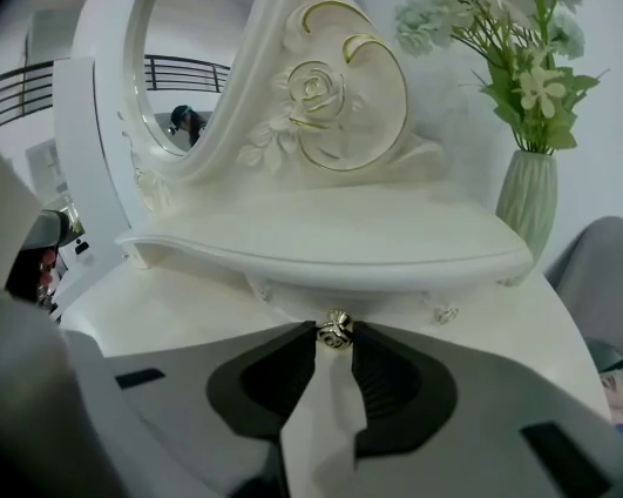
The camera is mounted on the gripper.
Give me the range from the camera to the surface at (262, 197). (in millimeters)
I'd say 224 mm.

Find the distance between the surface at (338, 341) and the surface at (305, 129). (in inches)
Roughly 7 in.

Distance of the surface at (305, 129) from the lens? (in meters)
That's 0.15 m.

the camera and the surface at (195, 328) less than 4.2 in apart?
No

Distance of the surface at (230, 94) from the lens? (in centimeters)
Approximately 16 cm.

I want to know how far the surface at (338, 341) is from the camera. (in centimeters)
Roughly 11 cm from the viewpoint.

